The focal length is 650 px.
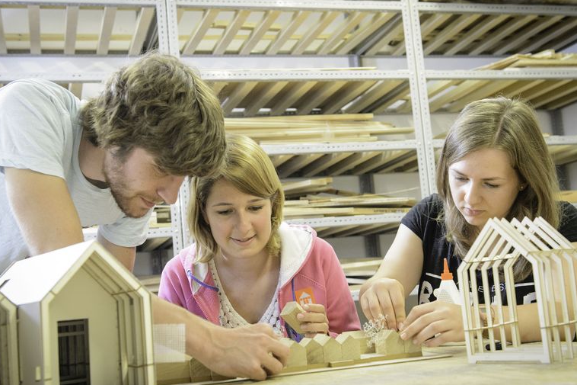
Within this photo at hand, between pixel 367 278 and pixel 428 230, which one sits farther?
pixel 367 278

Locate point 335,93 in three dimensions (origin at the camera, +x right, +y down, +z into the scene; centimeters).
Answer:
(26, -55, 358)

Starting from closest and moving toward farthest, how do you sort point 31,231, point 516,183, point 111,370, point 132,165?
point 111,370 → point 31,231 → point 132,165 → point 516,183

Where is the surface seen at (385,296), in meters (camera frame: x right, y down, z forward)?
(0.23, 0.25, 1.55)

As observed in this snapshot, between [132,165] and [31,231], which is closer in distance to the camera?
[31,231]

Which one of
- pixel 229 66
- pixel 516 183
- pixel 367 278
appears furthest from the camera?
pixel 229 66

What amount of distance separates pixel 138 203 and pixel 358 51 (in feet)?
9.02

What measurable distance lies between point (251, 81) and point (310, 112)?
74cm

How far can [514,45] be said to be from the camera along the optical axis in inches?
166

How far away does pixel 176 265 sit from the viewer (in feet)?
6.44

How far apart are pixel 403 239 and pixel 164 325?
1.11m

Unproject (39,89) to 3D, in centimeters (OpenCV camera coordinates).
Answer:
(-53, -22, 138)

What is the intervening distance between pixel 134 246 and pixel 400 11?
213 centimetres

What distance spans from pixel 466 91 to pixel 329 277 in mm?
2126

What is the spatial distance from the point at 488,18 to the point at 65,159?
293 cm

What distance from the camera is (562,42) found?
166 inches

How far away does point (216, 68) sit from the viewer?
378cm

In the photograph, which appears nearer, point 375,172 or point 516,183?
point 516,183

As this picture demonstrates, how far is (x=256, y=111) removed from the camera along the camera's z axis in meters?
3.64

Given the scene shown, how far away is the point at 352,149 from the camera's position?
3168 millimetres

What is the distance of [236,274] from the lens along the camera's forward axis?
1.94 metres

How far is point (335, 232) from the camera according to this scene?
3.59 m

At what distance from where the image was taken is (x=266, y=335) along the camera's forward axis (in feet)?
3.85
